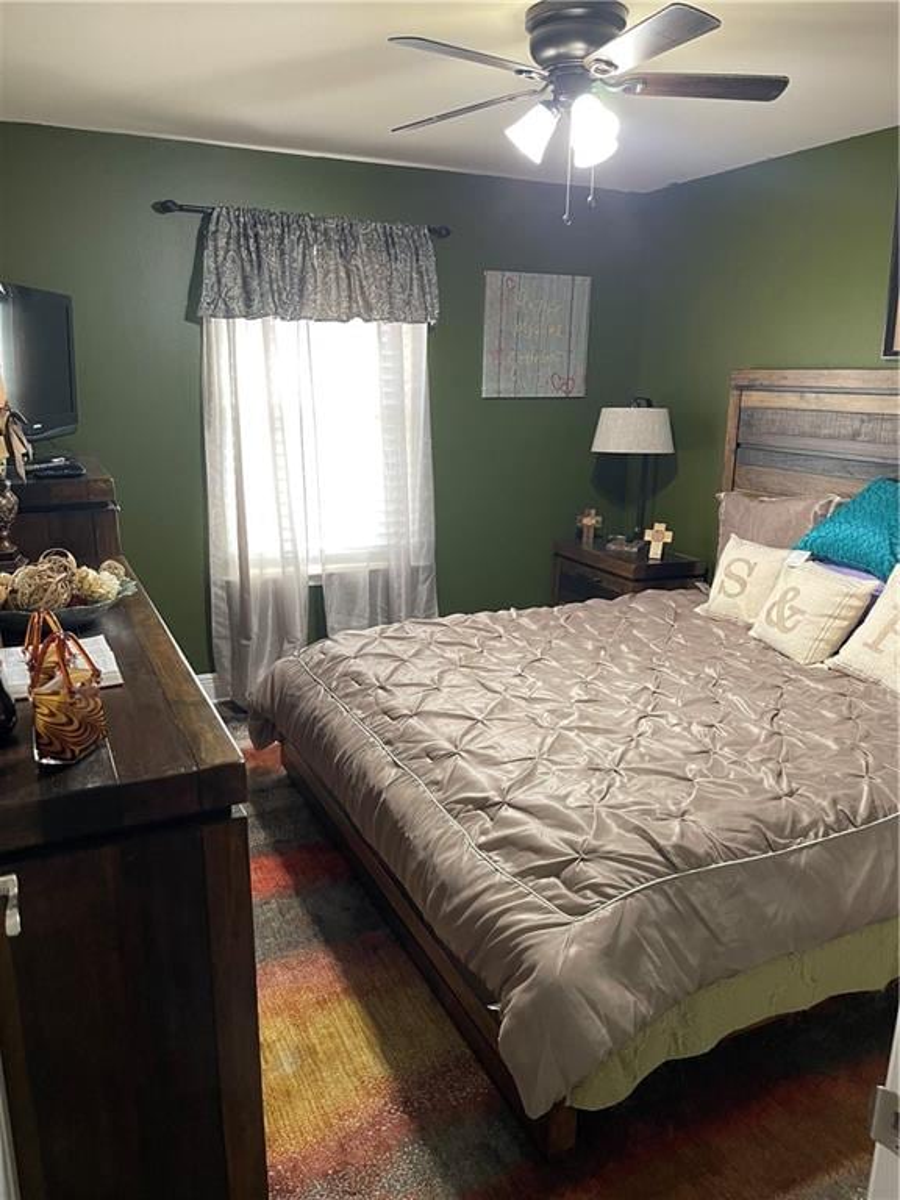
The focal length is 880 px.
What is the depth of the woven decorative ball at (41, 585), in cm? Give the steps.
Edges: (10, 584), (73, 584)
True size ≈ 12.7 cm
Size in the image = 73 - 10 = 63 px
Distance from the camera = focal length · true size / size in the image = 880 · 12.7 / 63 = 177.4 cm
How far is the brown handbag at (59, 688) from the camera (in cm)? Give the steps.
Edges: (51, 611), (64, 765)
True size ≈ 21.8 cm
Size in the image = √((64 - 51)² + (765 - 611)²) = 155 px
Distance from the camera = focal length · true size / size in the image = 880 · 21.8 / 155 = 123.8 cm
